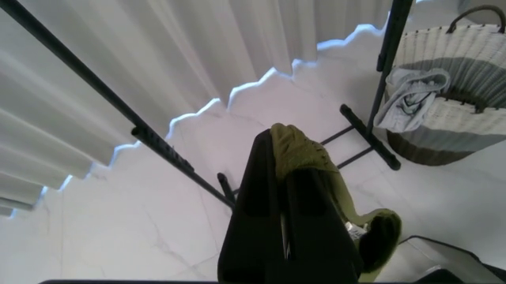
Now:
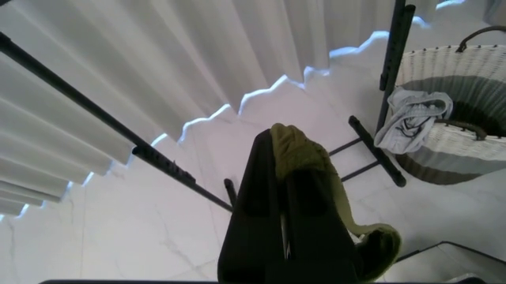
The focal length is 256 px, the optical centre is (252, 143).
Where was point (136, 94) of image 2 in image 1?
[121, 87]
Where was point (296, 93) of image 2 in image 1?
[286, 85]
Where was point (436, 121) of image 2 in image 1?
[436, 96]
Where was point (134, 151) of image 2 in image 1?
[133, 132]
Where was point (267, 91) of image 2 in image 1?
[256, 84]
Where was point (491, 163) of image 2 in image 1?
[484, 138]
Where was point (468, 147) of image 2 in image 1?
[465, 122]
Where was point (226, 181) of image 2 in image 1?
[219, 175]
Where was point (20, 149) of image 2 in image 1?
out of view
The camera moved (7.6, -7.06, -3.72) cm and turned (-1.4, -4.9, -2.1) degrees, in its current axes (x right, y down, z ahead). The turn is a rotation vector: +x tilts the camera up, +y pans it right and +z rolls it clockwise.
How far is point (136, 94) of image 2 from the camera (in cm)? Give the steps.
In image 1: (121, 87)
Lens distortion: small
With the camera's turn undone = (121, 87) rotated by (1.4, 4.9, 2.1) degrees = (149, 78)
Shift in y = 78 - 94 = -16 px
Pixels from centre = 78 - 143 = -65 px
Depth = (focal length * move down - pixels from centre * move ahead) / shift = (256 * (-7.06) - (-65) * (-3.72)) / (-16) = (-1807.36 - 241.8) / (-16) = -2049.16 / (-16) = 128.1 cm
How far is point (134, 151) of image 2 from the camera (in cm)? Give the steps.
In image 1: (133, 132)
Lens distortion: small
With the camera's turn undone = (133, 132) rotated by (1.4, 4.9, 2.1) degrees = (159, 122)
Shift in y = 122 - 151 = -29 px
Pixels from centre = 122 - 143 = -21 px
Depth = (focal length * move down - pixels from centre * move ahead) / shift = (256 * (-7.06) - (-21) * (-3.72)) / (-29) = (-1807.36 - 78.12) / (-29) = -1885.48 / (-29) = 65.0 cm
